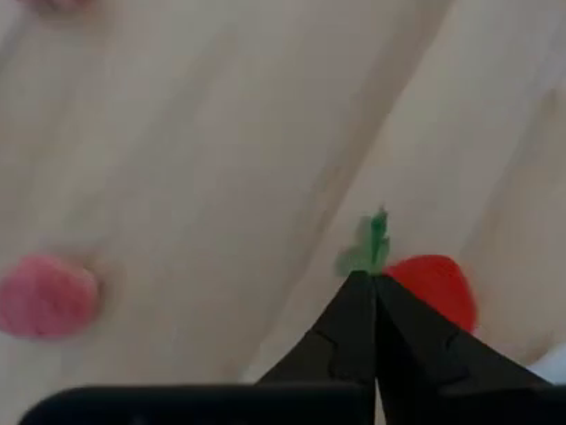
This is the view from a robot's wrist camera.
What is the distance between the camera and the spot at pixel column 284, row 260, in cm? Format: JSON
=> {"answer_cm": 16.3}
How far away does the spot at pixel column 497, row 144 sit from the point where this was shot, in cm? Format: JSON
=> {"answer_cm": 16.1}
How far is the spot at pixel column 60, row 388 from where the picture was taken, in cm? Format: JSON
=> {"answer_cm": 16.5}
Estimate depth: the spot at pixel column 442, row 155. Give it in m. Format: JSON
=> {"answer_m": 0.162}
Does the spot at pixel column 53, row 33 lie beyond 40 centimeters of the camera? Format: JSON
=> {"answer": false}
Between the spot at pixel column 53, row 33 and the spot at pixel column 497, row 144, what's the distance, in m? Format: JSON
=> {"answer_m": 0.173}
